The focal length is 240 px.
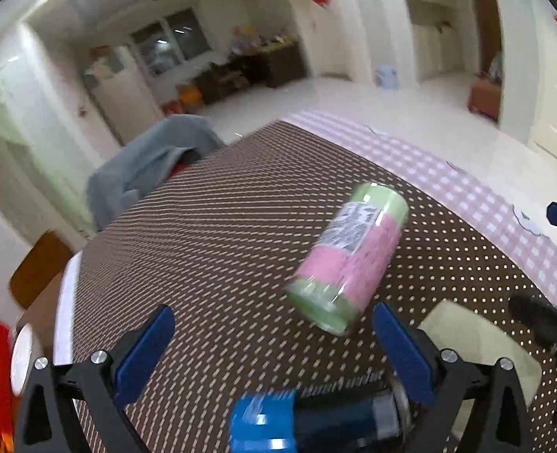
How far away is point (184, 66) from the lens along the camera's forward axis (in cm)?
351.7

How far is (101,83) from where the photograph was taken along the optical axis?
2.152m

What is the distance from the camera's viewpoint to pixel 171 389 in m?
0.193

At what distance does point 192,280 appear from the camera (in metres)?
0.289

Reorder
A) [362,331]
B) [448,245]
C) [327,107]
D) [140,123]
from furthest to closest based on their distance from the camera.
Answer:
[140,123], [327,107], [448,245], [362,331]

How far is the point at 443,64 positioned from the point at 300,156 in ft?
13.803

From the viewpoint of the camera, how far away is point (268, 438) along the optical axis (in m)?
0.106

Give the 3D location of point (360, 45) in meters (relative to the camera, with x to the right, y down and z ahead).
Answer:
(0.986, -2.177, 2.138)

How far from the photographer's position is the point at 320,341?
0.197m

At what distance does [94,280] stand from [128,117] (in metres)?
3.336

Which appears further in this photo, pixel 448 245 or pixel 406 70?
pixel 406 70

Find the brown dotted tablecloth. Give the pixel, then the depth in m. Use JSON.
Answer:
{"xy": [213, 248], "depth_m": 0.316}

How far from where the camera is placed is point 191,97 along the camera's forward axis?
147.24 inches

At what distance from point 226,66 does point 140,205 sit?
14.079 feet

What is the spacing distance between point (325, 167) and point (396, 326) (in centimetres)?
30.6

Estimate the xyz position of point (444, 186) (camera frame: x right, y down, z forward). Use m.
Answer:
(0.229, -0.058, 0.271)

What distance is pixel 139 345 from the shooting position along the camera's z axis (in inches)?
2.79

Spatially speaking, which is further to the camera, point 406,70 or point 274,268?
point 406,70
